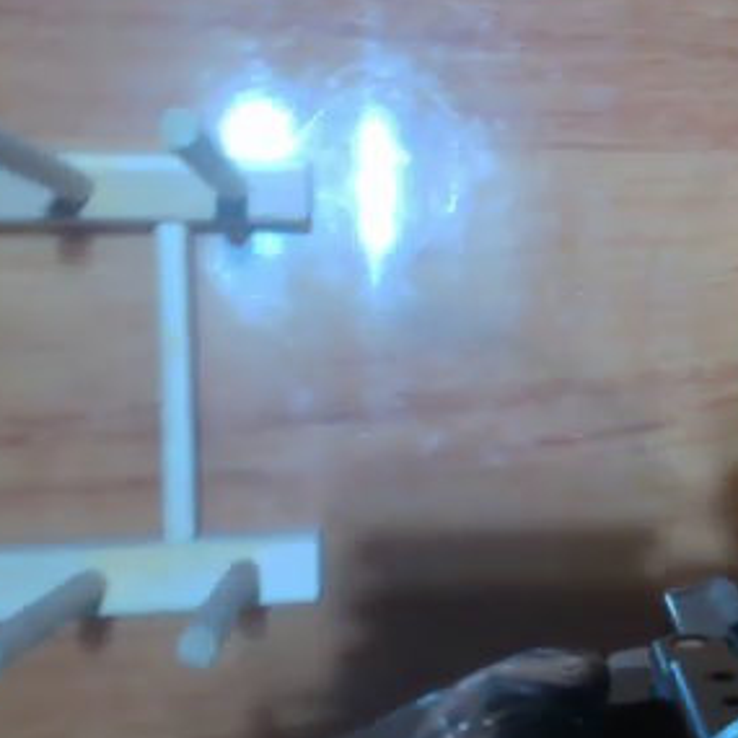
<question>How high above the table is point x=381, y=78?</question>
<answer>It's 0.000 metres up.</answer>
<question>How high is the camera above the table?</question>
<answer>The camera is at 0.366 metres.</answer>
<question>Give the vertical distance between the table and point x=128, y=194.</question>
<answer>Its height is 0.017 metres.</answer>
